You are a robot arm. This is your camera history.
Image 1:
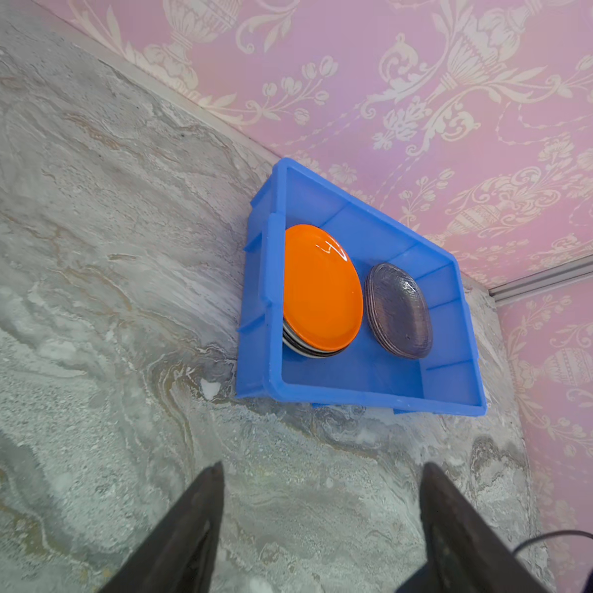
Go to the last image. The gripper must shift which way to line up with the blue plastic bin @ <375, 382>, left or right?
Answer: right
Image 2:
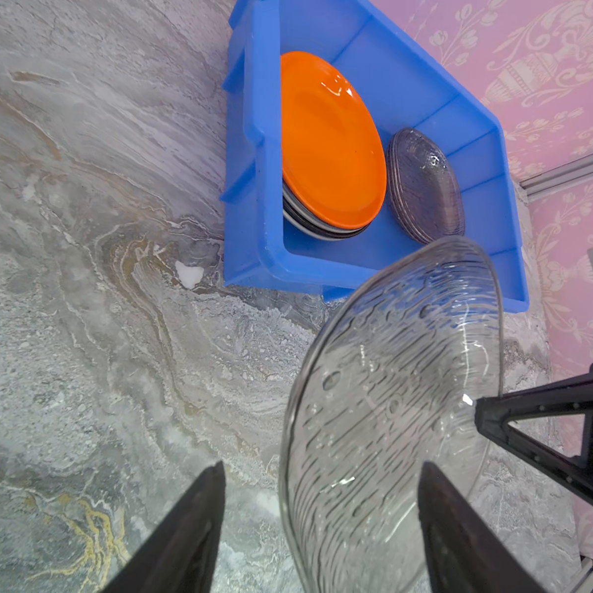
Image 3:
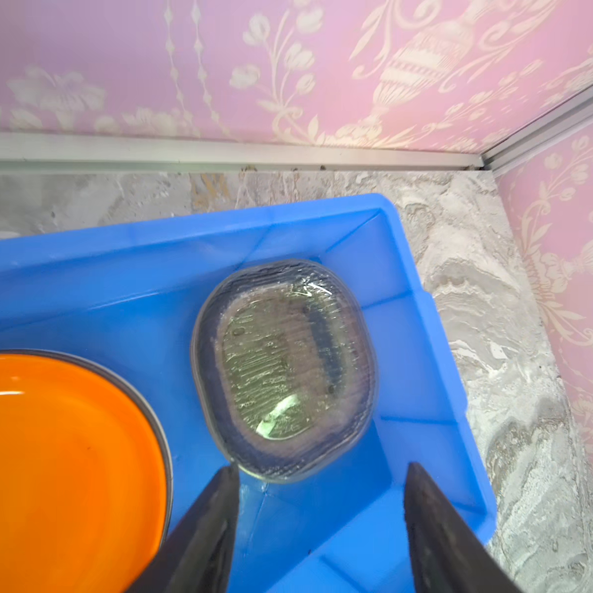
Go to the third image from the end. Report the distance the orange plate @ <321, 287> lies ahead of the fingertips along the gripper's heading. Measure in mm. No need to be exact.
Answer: 321 millimetres
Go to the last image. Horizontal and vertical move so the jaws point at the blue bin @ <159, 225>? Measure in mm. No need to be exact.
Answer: left by 79 millimetres, up by 41 millimetres
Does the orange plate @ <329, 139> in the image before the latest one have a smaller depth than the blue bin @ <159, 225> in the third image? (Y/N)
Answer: N
